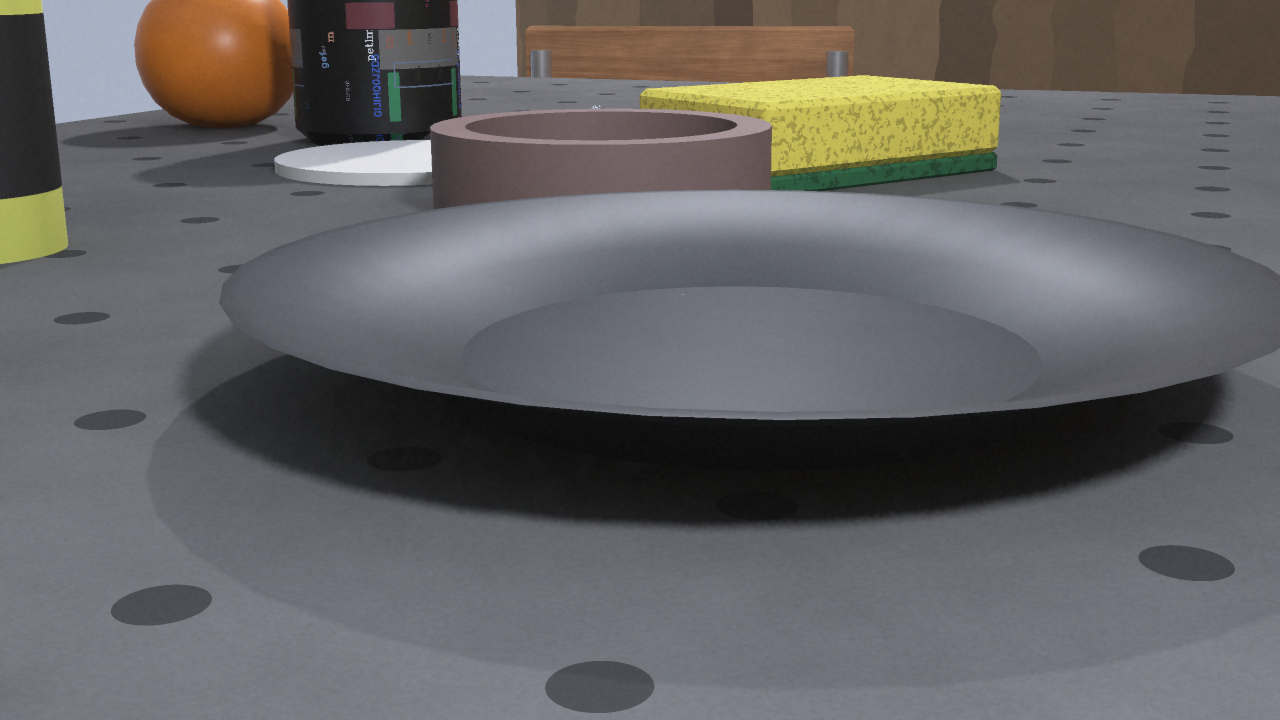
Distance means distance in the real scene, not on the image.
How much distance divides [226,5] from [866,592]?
1.646ft

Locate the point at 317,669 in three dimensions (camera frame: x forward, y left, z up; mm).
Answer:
(142, 32, -30)

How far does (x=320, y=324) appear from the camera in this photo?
0.222 metres

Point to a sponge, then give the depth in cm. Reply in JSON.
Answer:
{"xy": [857, 126], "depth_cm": 44.5}

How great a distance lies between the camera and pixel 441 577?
164 millimetres

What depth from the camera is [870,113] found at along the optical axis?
447 mm

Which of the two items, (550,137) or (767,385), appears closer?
(767,385)

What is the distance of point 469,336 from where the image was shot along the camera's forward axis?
25.3 cm

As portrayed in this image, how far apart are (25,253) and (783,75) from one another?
1.567 m

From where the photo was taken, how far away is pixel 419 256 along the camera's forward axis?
0.277 m

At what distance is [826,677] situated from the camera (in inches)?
5.53

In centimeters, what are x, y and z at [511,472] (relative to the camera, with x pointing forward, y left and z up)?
(19.8, 1.8, -1.5)

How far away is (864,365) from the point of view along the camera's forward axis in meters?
0.235

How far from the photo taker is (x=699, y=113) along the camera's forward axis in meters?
0.434

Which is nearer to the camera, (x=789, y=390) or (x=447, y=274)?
(x=789, y=390)

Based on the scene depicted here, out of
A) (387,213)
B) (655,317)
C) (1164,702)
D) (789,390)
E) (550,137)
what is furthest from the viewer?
(550,137)

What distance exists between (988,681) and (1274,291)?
11.3cm

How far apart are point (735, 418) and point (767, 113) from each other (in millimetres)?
277
